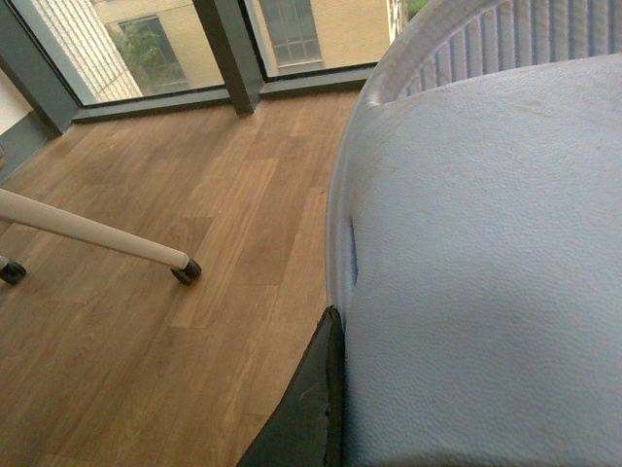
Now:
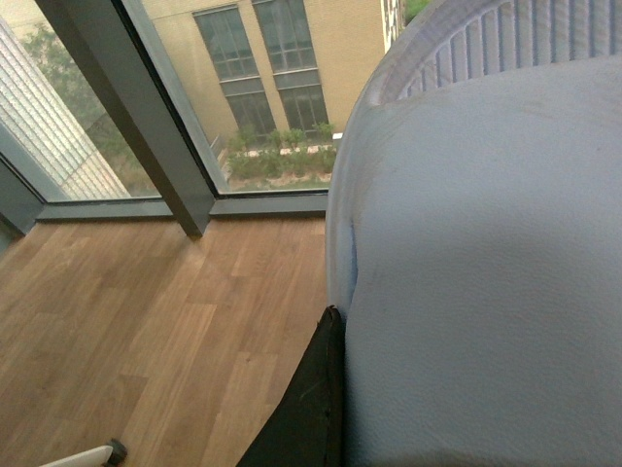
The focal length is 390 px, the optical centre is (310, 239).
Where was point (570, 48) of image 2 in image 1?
moved
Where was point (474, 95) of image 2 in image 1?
on the gripper
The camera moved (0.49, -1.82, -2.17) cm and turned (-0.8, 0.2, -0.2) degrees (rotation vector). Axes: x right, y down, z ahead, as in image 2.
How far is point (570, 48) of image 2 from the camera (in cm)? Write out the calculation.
Match in image 1: it moved, so can't triangulate
Depth by eye ≈ 11.8 cm
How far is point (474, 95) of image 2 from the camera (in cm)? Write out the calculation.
Match in image 1: it moves with the camera, so can't triangulate
Depth by eye ≈ 9.9 cm
